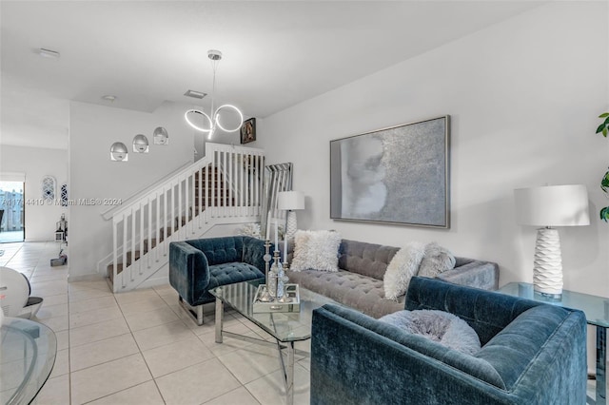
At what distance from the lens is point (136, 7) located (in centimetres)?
231

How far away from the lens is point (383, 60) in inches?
127

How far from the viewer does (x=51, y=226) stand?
8.79 metres

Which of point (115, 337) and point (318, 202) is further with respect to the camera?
point (318, 202)

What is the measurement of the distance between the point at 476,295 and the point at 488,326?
0.53 feet

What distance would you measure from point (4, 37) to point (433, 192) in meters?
4.28

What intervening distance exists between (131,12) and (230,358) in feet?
9.51

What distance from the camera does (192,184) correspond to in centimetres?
488

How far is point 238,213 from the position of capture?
5309 mm

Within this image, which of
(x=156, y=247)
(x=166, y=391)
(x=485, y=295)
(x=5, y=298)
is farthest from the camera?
(x=156, y=247)

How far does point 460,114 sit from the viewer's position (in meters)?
2.80

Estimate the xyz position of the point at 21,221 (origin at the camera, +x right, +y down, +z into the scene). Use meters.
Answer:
(-8.45, 0.58, 8.84)

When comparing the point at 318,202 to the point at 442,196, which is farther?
the point at 318,202

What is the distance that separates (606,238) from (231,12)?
325 centimetres

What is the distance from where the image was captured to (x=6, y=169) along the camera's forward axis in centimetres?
797

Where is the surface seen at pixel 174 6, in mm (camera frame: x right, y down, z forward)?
(-1009, -1527, 2301)

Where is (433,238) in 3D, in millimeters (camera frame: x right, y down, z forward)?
(1301, 360, 2986)

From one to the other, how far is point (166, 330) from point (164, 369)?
2.39 ft

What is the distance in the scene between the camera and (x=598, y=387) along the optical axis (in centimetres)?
172

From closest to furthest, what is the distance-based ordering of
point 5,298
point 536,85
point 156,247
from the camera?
1. point 536,85
2. point 5,298
3. point 156,247

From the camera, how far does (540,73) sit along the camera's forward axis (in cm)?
233

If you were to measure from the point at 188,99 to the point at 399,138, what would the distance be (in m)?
3.21

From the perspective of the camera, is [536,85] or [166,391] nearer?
[166,391]
